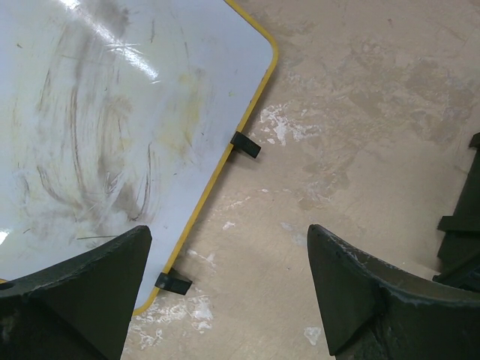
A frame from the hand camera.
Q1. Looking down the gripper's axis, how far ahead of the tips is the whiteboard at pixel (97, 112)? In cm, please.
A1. 11.5 cm

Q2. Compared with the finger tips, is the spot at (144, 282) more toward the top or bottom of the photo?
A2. bottom

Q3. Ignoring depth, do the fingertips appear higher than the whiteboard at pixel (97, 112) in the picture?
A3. no

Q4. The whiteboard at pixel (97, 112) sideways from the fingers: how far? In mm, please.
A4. left by 107 mm

